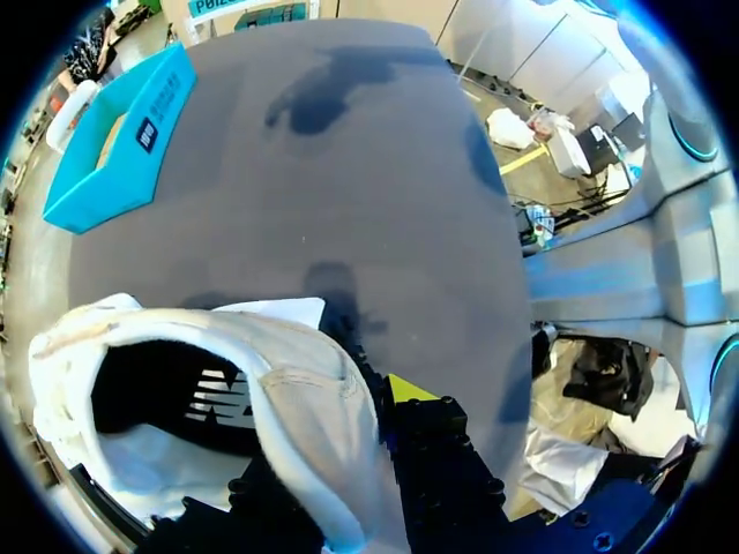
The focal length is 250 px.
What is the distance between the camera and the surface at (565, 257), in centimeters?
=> 53.8 cm
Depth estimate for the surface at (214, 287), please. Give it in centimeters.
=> 29.0 cm
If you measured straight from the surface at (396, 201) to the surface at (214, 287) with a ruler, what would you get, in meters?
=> 0.290 m
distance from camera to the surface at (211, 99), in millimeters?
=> 321 mm
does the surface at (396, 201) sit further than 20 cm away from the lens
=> yep
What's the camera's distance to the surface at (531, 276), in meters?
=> 0.652 m
